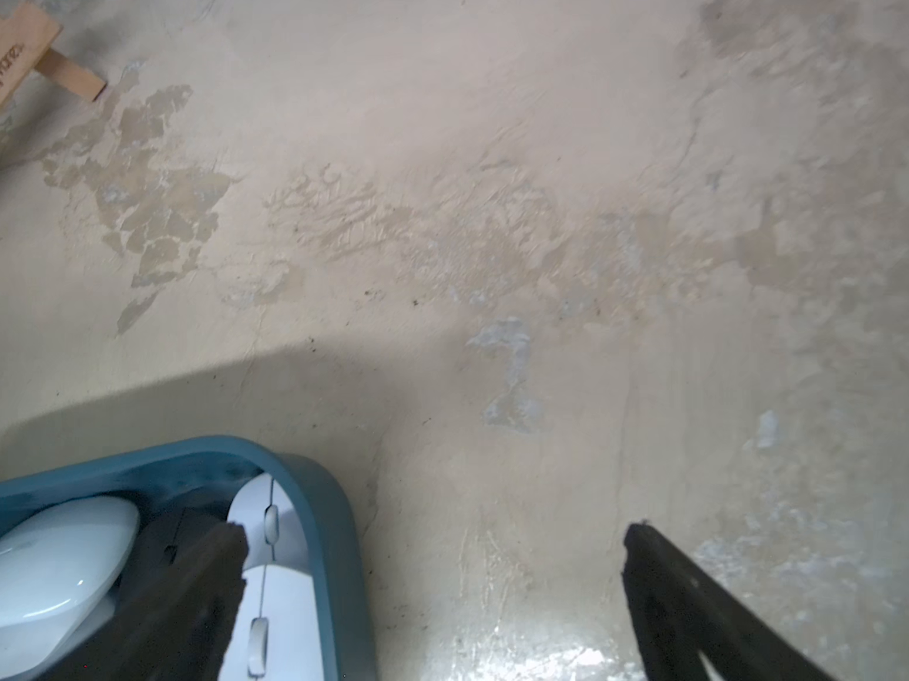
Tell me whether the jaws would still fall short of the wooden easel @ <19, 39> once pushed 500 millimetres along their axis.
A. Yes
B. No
B
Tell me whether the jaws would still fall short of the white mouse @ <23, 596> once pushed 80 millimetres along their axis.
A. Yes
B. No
B
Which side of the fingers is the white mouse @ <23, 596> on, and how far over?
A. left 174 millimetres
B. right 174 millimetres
A
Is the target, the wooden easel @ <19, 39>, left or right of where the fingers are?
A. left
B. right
A
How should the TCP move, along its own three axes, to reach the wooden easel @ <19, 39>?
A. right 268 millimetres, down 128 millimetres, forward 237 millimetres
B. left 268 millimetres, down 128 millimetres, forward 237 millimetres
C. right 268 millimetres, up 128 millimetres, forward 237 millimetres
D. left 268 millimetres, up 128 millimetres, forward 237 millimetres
D
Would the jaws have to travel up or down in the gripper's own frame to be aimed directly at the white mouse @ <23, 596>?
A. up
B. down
B
